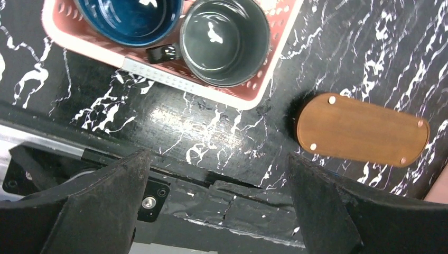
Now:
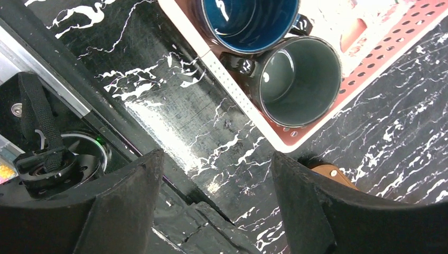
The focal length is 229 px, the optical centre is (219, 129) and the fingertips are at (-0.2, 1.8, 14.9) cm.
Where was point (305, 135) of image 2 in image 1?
[263, 83]
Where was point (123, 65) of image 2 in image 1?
[85, 101]
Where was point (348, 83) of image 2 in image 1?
[280, 13]
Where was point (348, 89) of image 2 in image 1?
[284, 17]
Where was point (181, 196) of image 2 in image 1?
[199, 183]
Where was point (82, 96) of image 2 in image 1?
[73, 141]
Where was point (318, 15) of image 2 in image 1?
out of view
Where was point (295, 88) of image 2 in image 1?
[242, 40]
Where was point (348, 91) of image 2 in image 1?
[285, 19]
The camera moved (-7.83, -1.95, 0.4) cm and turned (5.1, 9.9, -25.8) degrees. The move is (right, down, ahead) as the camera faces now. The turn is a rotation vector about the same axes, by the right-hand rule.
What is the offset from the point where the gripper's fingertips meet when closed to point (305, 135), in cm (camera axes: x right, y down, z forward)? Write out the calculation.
Same point in image 1: (263, 83)
Lens distortion: small
Corrected for the turn = (263, 83) rotated by (-5.1, -9.9, 25.8) degrees = (234, 118)
Parallax in x = 234 - 305 = -71 px
Pixels from centre = 234 - 219 = 15 px
Depth = (focal length * move right - pixels from centre * move ahead) / parallax = (229 * (-7.83) - 15 * 0.4) / (-71) = (-1793.07 - 6) / (-71) = -1799.07 / (-71) = 25.3 cm
Right of the camera = (x - centre x) * depth / focal length = (305 - 219) * 25.3 / 229 = 9.5 cm
Down from the camera = (y - centre y) * depth / focal length = (135 - 129) * 25.3 / 229 = 0.7 cm
From the fingertips = (right, down, depth) - fingertips = (9.5, 0.7, 25.3) - (-0.2, 1.8, 14.9) = (9.7, -1.1, 10.4) cm
Between the fingers? no
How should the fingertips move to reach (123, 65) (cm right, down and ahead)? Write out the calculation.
Same point in image 1: (85, 101)
Lens distortion: small
Corrected for the turn = (85, 101) rotated by (-5.1, -9.9, 25.8) degrees = (55, 49)
Parallax in x = 55 - 123 = -68 px
Pixels from centre = 55 - 219 = -164 px
Depth = (focal length * move right - pixels from centre * move ahead) / parallax = (229 * (-7.83) - (-164) * 0.4) / (-68) = (-1793.07 - (-65.6)) / (-68) = -1727.47 / (-68) = 25.4 cm
Right of the camera = (x - centre x) * depth / focal length = (123 - 219) * 25.4 / 229 = -10.6 cm
Down from the camera = (y - centre y) * depth / focal length = (65 - 129) * 25.4 / 229 = -7.1 cm
From the fingertips = (right, down, depth) - fingertips = (-10.6, -7.1, 25.4) - (-0.2, 1.8, 14.9) = (-10.4, -8.9, 10.5) cm
Between the fingers? no
